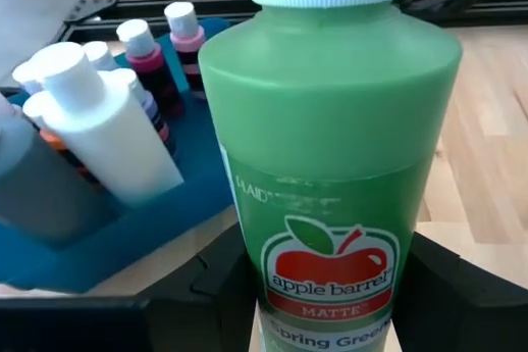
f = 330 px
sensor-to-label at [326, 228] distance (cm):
6
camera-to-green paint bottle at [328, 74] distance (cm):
5
